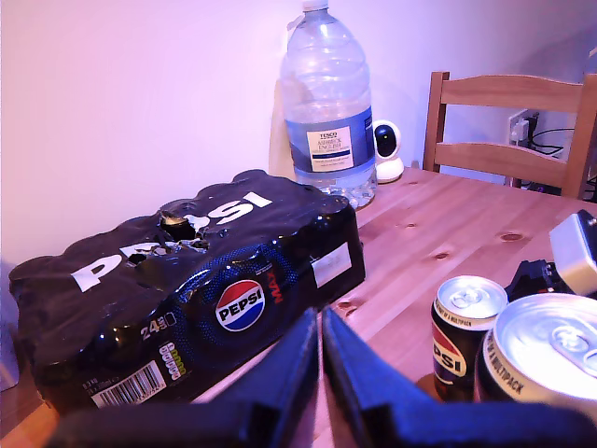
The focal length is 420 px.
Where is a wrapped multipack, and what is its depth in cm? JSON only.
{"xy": [186, 289], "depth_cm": 42.7}
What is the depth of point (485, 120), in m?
1.217
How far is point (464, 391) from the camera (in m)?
0.360
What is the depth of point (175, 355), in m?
0.425
